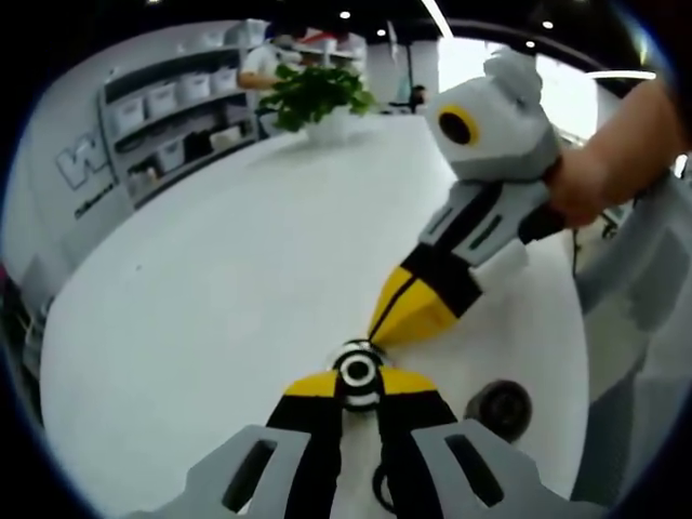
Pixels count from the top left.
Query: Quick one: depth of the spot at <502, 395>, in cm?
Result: 9.5 cm
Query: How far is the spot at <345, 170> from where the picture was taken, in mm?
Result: 440 mm
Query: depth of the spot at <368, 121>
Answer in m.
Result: 1.101 m
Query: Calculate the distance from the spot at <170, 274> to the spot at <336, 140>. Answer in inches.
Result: 24.4 in
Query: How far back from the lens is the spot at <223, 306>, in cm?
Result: 19.6 cm
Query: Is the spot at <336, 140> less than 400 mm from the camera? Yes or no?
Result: no
